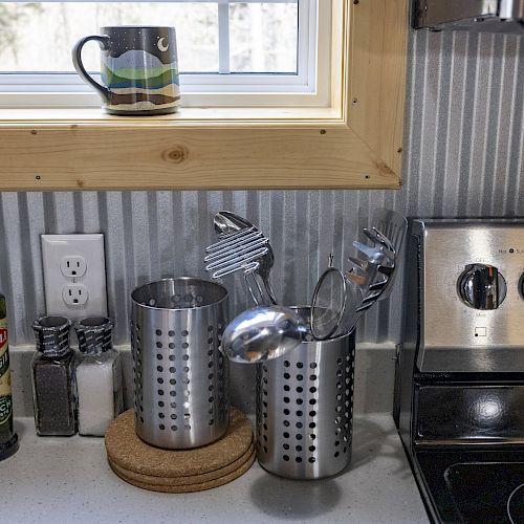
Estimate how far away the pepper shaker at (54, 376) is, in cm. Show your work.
Opposite edges: (51, 316), (55, 436)
Physical size ≈ 16.9 cm
Size in pixels = √((55 - 51)² + (436 - 316)²) = 120 px
Focal length ≈ 780 px
Distance = focal length · physical size / size in pixels = 780 · 16.9 / 120 = 109.8 cm
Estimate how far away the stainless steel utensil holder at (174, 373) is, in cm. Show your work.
Opposite edges: (179, 277), (180, 449)
Physical size ≈ 22.6 cm
Size in pixels = √((180 - 179)² + (449 - 277)²) = 172 px
Distance = focal length · physical size / size in pixels = 780 · 22.6 / 172 = 102.5 cm
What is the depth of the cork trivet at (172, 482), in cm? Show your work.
Opposite edges: (110, 468), (254, 457)
Physical size ≈ 18.5 cm
Size in pixels = √((254 - 110)² + (468 - 457)²) = 144 px
Distance = focal length · physical size / size in pixels = 780 · 18.5 / 144 = 100.2 cm
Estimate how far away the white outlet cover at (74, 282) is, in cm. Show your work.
Opposite edges: (73, 233), (73, 321)
Physical size ≈ 12.8 cm
Size in pixels = 321 - 233 = 88 px
Distance = focal length · physical size / size in pixels = 780 · 12.8 / 88 = 113.5 cm
